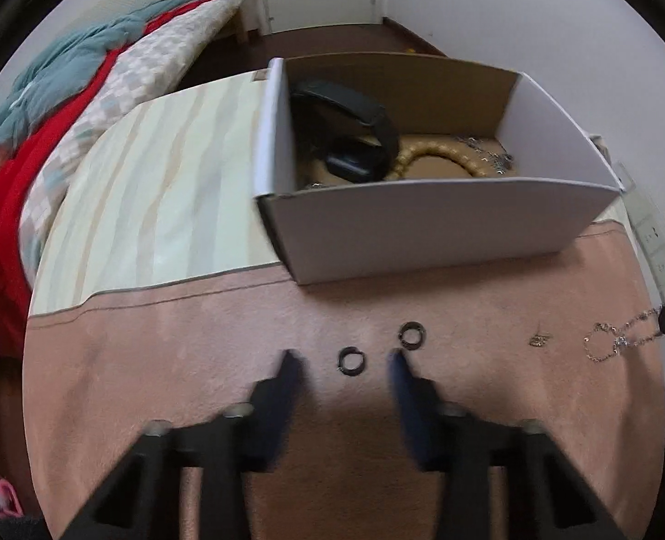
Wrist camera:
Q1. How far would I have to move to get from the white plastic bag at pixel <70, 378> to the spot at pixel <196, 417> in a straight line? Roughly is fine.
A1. Not in the image

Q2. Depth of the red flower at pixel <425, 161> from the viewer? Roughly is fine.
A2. Red flower not found

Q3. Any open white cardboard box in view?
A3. Yes

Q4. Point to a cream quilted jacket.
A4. No cream quilted jacket in view

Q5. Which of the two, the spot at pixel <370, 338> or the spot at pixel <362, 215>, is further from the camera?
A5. The spot at pixel <370, 338>

